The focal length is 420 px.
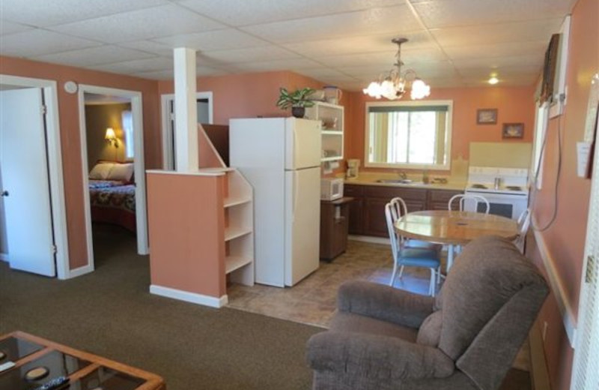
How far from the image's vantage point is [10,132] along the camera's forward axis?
4559mm

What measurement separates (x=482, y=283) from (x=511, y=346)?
0.89 ft

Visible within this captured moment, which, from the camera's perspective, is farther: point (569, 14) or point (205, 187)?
point (205, 187)

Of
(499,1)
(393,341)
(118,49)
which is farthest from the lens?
(118,49)

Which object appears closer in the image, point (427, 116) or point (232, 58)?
point (232, 58)

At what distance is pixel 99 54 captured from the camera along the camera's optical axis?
3838 mm

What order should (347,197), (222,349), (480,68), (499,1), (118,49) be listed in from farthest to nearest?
(347,197), (480,68), (118,49), (222,349), (499,1)

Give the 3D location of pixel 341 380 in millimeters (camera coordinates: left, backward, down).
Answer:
(-184, -1847, 819)

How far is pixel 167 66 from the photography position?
4465 millimetres

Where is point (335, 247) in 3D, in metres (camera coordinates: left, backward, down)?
(-0.44, -5.18, 0.65)

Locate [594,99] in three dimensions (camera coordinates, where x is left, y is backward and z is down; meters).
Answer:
(-1.14, -1.62, -0.37)

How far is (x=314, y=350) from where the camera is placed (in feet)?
6.03

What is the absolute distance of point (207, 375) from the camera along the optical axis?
2654mm

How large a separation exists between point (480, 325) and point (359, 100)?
17.6ft

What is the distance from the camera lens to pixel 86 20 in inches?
110

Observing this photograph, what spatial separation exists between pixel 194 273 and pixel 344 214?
2241 mm

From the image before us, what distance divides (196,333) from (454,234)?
2148 millimetres

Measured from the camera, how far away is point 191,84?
376 cm

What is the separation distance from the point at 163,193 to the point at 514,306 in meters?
3.11

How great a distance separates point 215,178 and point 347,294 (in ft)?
5.55

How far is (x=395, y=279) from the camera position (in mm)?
4488

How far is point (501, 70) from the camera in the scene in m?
4.62

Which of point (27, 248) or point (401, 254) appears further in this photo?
point (27, 248)
